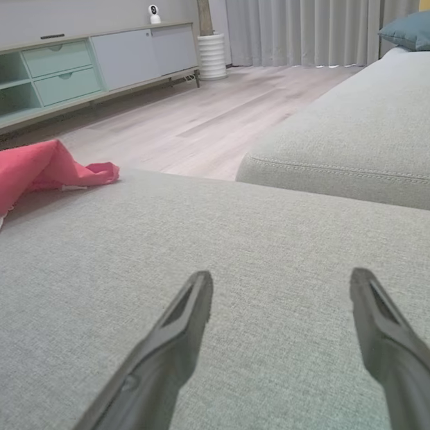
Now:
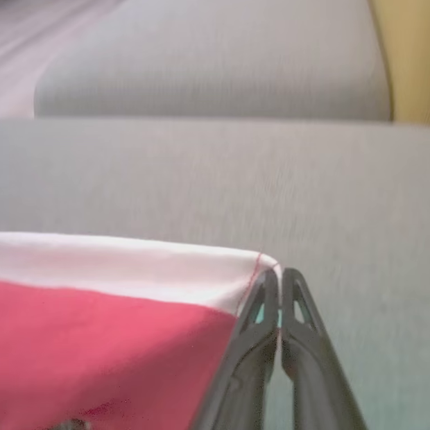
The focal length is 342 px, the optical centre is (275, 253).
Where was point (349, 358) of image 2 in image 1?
out of view
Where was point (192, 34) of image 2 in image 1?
[404, 128]
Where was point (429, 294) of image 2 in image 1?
out of view
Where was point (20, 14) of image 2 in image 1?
[208, 100]
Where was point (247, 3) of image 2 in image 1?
out of view
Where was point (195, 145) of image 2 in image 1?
out of view
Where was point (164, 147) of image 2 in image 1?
[422, 239]
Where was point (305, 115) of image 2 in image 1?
out of view
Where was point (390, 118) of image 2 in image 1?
out of view
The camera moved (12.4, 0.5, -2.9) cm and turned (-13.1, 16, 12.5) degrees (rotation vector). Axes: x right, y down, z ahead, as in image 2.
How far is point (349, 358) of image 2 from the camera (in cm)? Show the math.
Match in image 1: out of view, so can't triangulate
Estimated depth: about 16.7 cm
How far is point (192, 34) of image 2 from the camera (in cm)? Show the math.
Match in image 1: (404, 128)
Lens distortion: small
Corrected for the turn = (404, 128) rotated by (13.1, -16, -12.5) degrees = (272, 23)
Parallax in x = 272 - 192 = 80 px
Pixels from centre = 272 - 275 = -3 px
Depth = (focal length * move right - pixels from centre * move ahead) / parallax = (342 * 12.4 - (-3) * (-2.9)) / 80 = (4240.8 - 8.7) / 80 = 4232.1 / 80 = 52.9 cm
